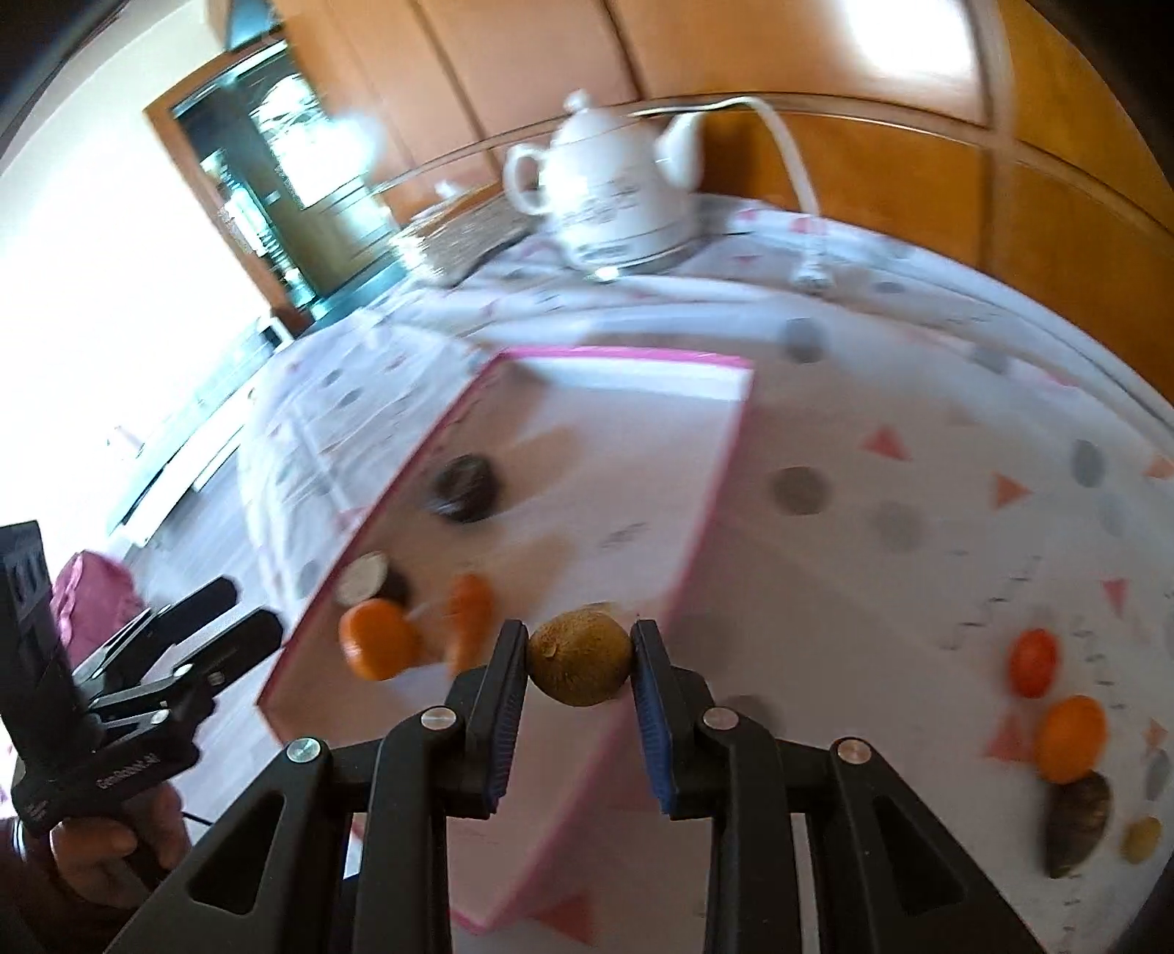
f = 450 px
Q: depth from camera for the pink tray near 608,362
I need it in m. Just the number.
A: 0.282
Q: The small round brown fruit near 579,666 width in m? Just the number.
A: 0.027
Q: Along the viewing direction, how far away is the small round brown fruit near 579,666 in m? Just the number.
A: 0.104
